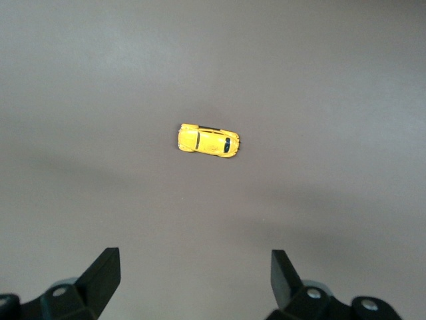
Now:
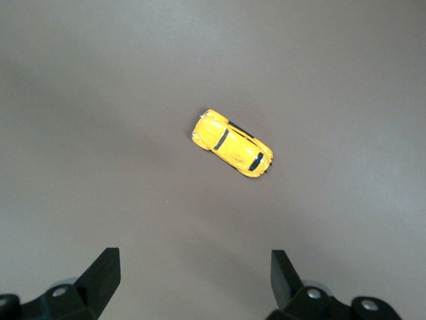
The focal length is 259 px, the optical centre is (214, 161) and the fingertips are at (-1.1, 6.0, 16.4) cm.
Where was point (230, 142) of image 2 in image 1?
[203, 139]
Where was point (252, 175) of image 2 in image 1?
[230, 155]
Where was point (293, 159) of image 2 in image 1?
[253, 132]
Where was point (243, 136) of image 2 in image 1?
[211, 131]
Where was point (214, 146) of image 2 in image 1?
[195, 147]
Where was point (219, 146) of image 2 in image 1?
[198, 145]
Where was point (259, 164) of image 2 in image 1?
[230, 145]
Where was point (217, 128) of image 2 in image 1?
[192, 134]
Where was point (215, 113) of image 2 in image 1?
[187, 125]
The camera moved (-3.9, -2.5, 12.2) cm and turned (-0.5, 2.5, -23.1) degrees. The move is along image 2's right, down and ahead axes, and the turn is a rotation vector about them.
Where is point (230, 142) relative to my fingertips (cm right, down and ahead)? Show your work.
Match in image 1: (203, 139)
Lens distortion: small
With the camera's turn undone = (203, 139) rotated by (0.5, -2.5, 23.1) degrees = (202, 132)
Disparity in x = 202 - 230 = -28 px
Pixels from centre = 202 - 214 = -12 px
Depth = (focal length * move right - pixels from centre * move ahead) / disparity = (259 * (-3.9) - (-12) * 12.2) / (-28) = (-1010.1 - (-146.4)) / (-28) = -863.7 / (-28) = 30.8 cm
Right of the camera = (x - centre x) * depth / focal length = (230 - 214) * 30.8 / 259 = 1.9 cm
Down from the camera = (y - centre y) * depth / focal length = (142 - 161) * 30.8 / 259 = -2.3 cm
Offset = (right, down, depth) - fingertips = (1.9, -2.3, 30.8) - (-1.1, 6.0, 16.4) = (3.0, -8.3, 14.4) cm
Between the fingers? no
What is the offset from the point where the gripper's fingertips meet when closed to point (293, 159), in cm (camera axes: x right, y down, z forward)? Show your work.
Match in image 1: (253, 132)
Lens distortion: small
With the camera's turn undone = (253, 132) rotated by (0.5, -2.5, 23.1) degrees = (250, 145)
Disparity in x = 250 - 293 = -43 px
Pixels from centre = 250 - 214 = 36 px
Depth = (focal length * move right - pixels from centre * move ahead) / disparity = (259 * (-3.9) - 36 * 12.2) / (-43) = (-1010.1 - 439.2) / (-43) = -1449.3 / (-43) = 33.7 cm
Right of the camera = (x - centre x) * depth / focal length = (293 - 214) * 33.7 / 259 = 10.3 cm
Down from the camera = (y - centre y) * depth / focal length = (159 - 161) * 33.7 / 259 = -0.3 cm
Offset = (right, down, depth) - fingertips = (10.3, -0.3, 33.7) - (-1.1, 6.0, 16.4) = (11.4, -6.3, 17.3) cm
Between the fingers? no
